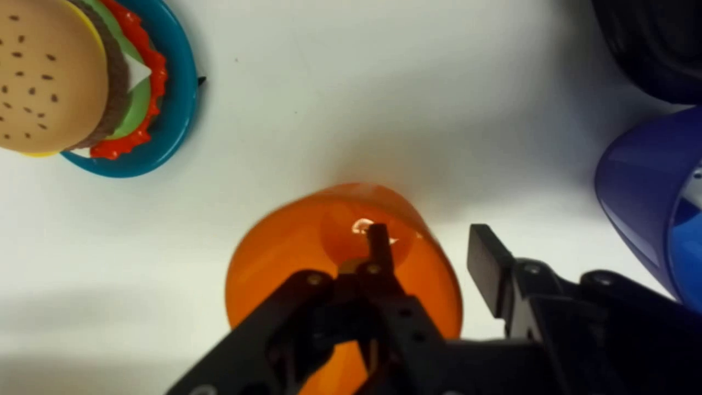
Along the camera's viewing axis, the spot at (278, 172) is 21 cm out.
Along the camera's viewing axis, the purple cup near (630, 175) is 15 cm out.
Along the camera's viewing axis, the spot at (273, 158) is 21 cm out.
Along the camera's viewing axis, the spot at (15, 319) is 25 cm out.
